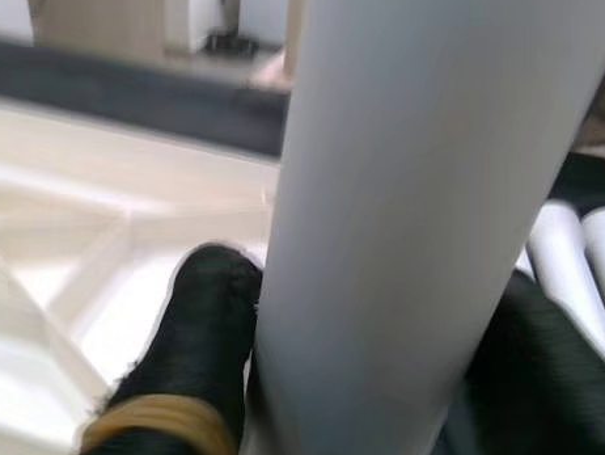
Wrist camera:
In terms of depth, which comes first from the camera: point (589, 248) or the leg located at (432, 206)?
The leg located at (432, 206).
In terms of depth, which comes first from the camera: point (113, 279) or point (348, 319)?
Point (348, 319).
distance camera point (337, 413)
Approximately 7.3 centimeters.
